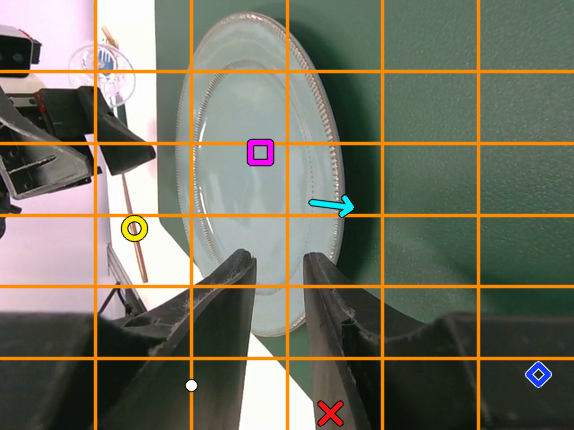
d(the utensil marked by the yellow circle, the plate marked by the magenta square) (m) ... 0.439
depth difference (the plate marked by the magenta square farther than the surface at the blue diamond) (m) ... 0.214
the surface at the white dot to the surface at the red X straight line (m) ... 0.035
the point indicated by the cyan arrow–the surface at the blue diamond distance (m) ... 0.161
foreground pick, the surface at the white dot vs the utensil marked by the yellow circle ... surface at the white dot
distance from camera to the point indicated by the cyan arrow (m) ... 0.190
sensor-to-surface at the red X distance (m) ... 0.077
